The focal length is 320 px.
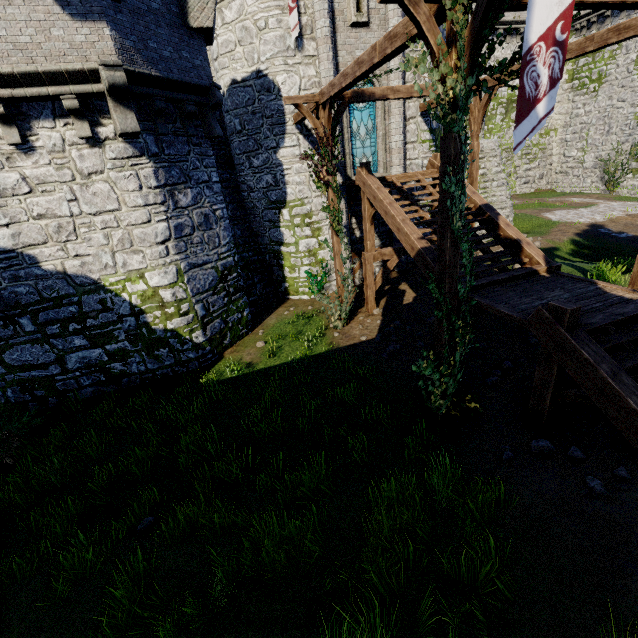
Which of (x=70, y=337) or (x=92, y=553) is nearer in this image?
(x=92, y=553)

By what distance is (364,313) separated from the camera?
1347 centimetres

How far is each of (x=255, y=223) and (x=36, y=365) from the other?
1000 centimetres

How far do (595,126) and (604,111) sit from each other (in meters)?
1.09

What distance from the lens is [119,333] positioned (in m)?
9.97

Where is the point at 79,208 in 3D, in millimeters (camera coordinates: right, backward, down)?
(-6400, -8516, -2941)

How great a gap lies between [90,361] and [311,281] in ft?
30.8

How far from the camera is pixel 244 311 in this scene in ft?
42.0

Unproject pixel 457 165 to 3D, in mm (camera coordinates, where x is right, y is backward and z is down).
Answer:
(2242, -5180, -2485)

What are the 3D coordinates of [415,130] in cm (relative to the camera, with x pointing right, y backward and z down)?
(436, -1447, -857)

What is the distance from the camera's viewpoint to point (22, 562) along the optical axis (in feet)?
17.2

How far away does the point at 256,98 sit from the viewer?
12859mm

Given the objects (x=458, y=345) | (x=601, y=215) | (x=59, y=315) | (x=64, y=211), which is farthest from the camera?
(x=601, y=215)

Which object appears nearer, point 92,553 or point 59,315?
point 92,553

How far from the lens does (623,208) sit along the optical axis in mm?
21266

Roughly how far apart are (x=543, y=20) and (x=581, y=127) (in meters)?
33.2

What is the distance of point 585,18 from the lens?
83.6ft

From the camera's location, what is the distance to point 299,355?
439 inches

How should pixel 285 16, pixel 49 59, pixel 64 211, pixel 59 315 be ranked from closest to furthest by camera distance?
pixel 49 59, pixel 64 211, pixel 59 315, pixel 285 16

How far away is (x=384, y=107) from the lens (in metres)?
13.7

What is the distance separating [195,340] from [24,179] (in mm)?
6017

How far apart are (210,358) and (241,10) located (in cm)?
1281

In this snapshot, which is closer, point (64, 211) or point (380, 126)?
point (64, 211)
